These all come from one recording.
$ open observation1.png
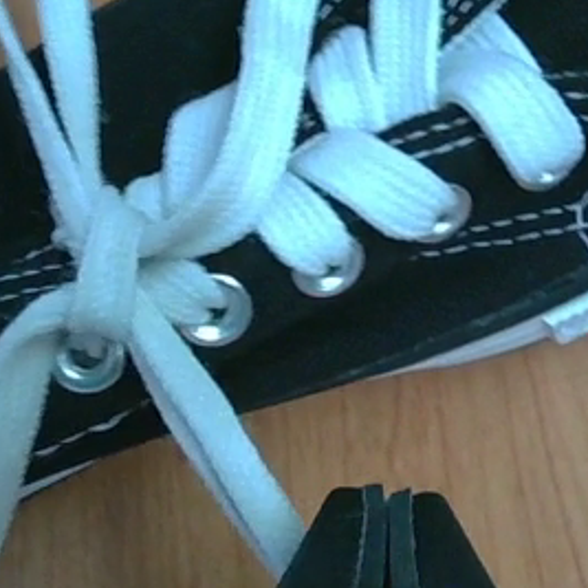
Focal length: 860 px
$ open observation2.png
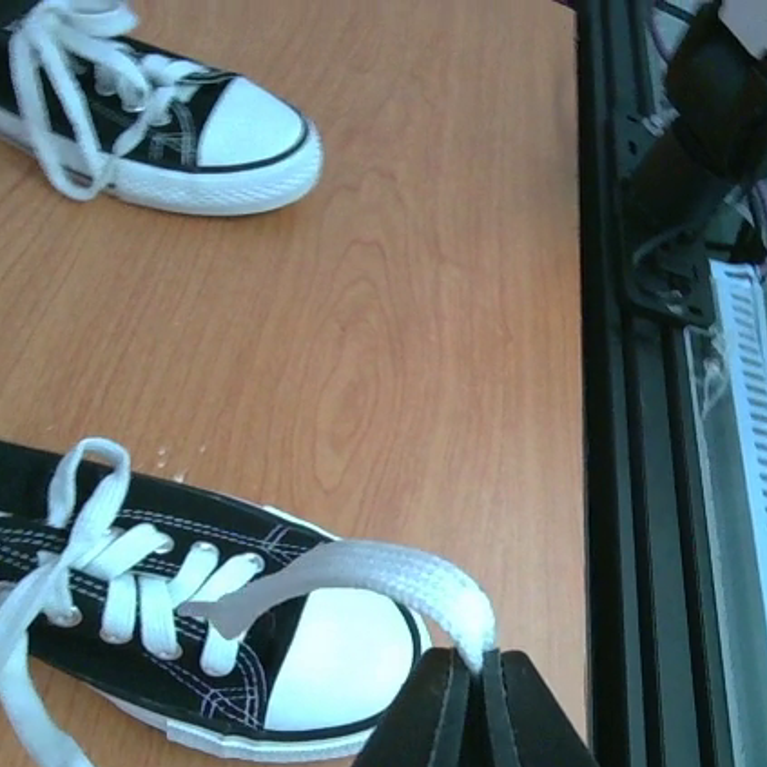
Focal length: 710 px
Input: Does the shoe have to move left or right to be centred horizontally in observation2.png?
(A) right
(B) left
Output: (A) right
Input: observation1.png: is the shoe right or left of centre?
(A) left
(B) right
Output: (B) right
